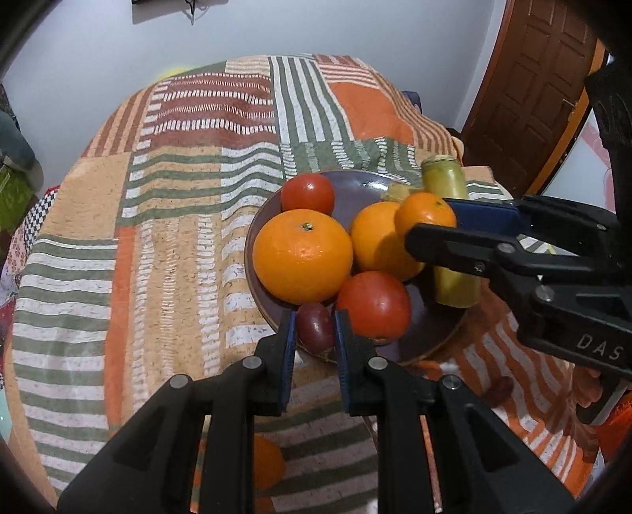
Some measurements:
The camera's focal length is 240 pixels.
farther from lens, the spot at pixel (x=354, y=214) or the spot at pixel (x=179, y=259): The spot at pixel (x=354, y=214)
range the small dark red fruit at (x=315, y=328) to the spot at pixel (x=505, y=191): 41.1 cm
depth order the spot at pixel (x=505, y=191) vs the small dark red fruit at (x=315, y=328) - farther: The spot at pixel (x=505, y=191)
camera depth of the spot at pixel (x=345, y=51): 94.1 cm
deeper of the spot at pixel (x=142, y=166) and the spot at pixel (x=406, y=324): The spot at pixel (x=142, y=166)
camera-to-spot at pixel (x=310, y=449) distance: 11.5 cm
